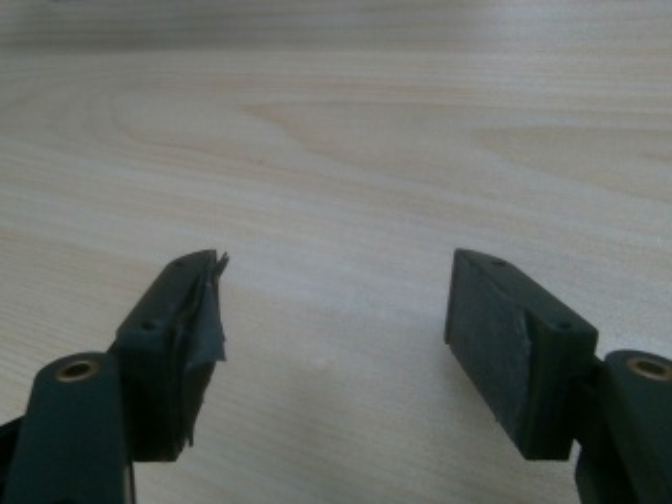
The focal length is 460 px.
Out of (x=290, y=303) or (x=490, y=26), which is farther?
(x=490, y=26)

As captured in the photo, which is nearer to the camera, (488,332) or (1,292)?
(488,332)

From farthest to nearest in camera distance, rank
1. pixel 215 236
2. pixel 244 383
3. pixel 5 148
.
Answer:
pixel 5 148 > pixel 215 236 > pixel 244 383

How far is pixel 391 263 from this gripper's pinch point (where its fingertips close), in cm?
3.0

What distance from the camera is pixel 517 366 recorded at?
76 millimetres

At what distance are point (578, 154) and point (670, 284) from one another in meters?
0.042

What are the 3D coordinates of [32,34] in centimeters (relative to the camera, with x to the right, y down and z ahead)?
(-16.7, -12.0, 23.5)

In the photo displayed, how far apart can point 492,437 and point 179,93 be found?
169 millimetres

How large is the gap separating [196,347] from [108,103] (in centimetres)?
16.4

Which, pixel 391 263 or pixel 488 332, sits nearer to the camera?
pixel 488 332

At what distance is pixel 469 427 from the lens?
4.55 inches

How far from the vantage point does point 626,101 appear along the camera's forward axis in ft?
0.453

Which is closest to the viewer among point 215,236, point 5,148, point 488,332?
point 488,332

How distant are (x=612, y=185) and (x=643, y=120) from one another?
2.2 centimetres

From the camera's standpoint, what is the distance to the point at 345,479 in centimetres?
11.7

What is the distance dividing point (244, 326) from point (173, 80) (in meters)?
0.118

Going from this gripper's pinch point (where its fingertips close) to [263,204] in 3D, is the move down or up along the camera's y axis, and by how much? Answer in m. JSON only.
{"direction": "up", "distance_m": 0.023}

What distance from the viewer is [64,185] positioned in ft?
0.599

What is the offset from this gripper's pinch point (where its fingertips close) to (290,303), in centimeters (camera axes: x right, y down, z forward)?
(-1.2, 0.9, 2.6)

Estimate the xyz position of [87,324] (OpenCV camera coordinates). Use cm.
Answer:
(-8.8, 2.6, 15.3)

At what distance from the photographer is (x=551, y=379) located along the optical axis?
0.072m

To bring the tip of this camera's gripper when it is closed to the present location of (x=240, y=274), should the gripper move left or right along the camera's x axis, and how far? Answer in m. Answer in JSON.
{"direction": "left", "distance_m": 0.029}

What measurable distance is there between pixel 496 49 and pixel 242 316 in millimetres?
121

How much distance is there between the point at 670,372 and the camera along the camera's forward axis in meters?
0.067

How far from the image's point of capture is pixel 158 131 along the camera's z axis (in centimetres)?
18.1

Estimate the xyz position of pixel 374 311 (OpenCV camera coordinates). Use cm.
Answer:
(1.1, 1.7, 13.2)

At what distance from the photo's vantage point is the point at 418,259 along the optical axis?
0.135 meters
